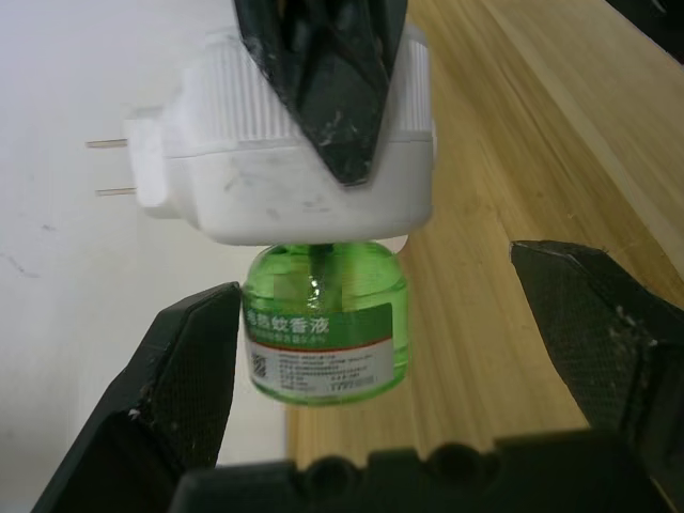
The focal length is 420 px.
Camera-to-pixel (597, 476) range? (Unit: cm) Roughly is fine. 5 centimeters.
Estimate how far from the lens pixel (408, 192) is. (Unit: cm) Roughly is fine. 8 centimeters.
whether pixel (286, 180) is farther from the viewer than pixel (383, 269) No.
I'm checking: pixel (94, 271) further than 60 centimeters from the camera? No.
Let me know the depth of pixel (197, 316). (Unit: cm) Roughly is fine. 8 centimeters.
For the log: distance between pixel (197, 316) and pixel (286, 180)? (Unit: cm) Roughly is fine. 3 centimeters.
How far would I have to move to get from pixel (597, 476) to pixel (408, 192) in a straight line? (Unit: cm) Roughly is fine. 5 centimeters.
